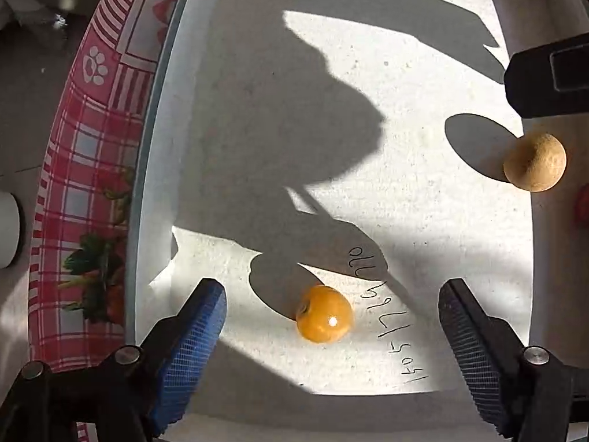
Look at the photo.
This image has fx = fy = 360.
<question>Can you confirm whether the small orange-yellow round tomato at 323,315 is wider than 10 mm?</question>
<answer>Yes</answer>
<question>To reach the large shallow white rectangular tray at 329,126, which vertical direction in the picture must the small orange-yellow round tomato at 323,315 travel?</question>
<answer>Up</answer>
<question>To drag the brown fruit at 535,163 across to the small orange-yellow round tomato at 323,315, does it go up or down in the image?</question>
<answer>Down</answer>
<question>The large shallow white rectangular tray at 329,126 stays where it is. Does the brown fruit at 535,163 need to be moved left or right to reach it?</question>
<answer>Left</answer>
